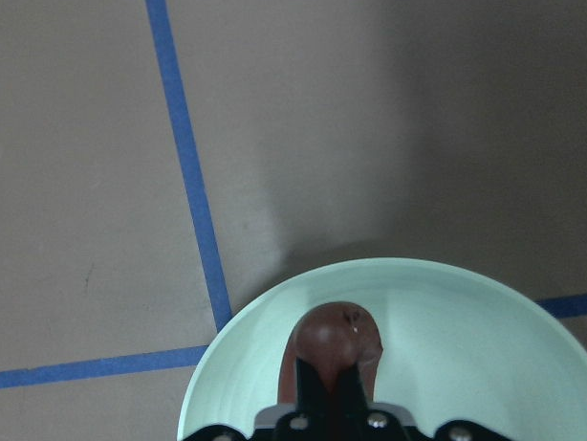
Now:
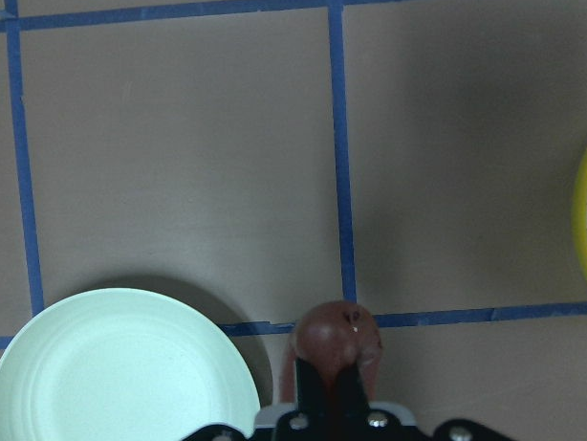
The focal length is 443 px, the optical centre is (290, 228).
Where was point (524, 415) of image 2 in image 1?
out of view
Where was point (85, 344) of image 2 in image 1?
hidden
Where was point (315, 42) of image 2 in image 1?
out of view
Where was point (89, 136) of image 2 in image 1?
[269, 25]
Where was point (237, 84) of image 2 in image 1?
out of view
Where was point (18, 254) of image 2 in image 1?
[182, 227]
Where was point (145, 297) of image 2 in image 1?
[405, 269]
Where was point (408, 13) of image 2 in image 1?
out of view
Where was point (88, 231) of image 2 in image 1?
[282, 177]
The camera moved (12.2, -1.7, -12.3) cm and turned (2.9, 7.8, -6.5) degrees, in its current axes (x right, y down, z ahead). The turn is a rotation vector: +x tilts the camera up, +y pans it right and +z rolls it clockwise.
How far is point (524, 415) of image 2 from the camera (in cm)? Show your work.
Same point in image 1: out of view, so can't triangulate
Estimated depth ≈ 33.7 cm
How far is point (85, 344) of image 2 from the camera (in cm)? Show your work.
Same point in image 1: hidden, so can't triangulate
Estimated depth ≈ 33.4 cm
